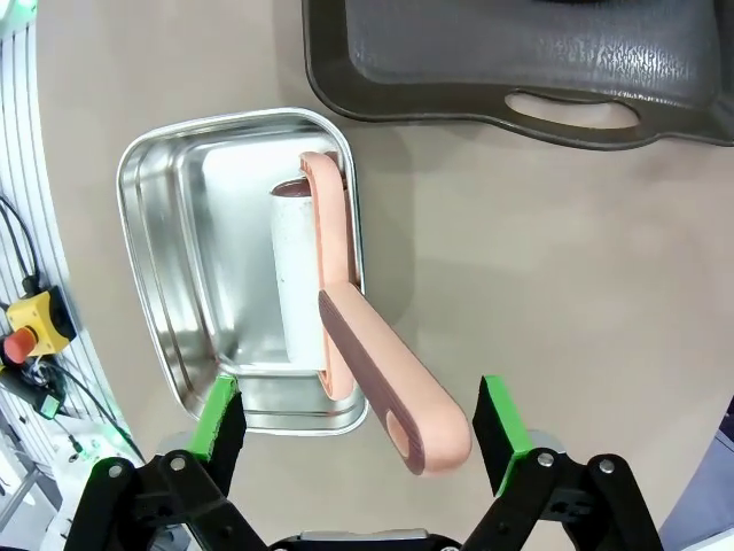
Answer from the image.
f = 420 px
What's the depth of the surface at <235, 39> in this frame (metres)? It's about 0.206 metres away.
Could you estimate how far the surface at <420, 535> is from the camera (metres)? I'd say 0.072 metres.
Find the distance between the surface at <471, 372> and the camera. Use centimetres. About 28.1 centimetres from the camera.
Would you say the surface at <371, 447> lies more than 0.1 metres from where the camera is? Yes.
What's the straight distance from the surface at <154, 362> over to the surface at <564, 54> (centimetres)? roughly 35.7 centimetres
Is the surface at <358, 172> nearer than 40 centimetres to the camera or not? Yes.
